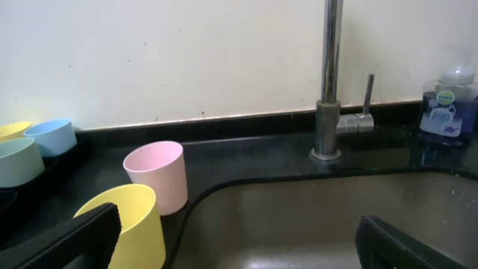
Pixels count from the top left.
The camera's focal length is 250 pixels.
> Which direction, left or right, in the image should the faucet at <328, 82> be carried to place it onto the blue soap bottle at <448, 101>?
Right.
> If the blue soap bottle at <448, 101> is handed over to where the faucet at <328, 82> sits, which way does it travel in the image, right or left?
Left.
